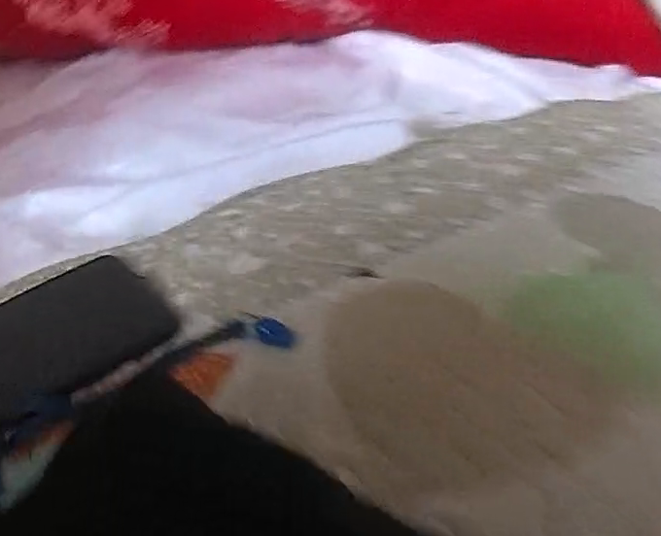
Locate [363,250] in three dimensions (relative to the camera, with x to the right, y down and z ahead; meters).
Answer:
(0.017, -0.009, 0.312)

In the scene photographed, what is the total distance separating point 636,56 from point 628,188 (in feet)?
1.042

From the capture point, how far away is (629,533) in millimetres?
171

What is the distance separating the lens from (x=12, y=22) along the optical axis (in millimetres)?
651

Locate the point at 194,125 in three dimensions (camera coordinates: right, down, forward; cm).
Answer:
(-11.0, -12.1, 48.1)

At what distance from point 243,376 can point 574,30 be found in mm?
551

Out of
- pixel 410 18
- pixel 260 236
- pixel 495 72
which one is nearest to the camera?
pixel 260 236

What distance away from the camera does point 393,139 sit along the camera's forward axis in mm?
420

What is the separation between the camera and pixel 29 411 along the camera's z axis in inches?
8.69

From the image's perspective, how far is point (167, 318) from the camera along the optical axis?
27.2cm

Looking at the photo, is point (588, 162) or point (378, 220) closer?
point (378, 220)

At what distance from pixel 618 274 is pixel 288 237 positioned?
17.7 centimetres

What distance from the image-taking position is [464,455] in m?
0.203

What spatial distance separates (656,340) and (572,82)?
0.382m

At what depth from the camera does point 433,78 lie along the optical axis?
21.71 inches

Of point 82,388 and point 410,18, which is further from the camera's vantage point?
point 410,18

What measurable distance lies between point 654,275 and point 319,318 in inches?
7.14

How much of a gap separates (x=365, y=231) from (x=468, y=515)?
0.584ft

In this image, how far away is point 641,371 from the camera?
23.4 cm

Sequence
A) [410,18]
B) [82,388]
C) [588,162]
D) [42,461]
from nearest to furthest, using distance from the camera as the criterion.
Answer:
[42,461] < [82,388] < [588,162] < [410,18]

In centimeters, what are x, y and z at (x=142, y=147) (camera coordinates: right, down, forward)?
(-14.6, -10.0, 45.4)

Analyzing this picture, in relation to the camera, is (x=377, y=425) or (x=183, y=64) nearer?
(x=377, y=425)

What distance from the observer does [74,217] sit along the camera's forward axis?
1.192 feet
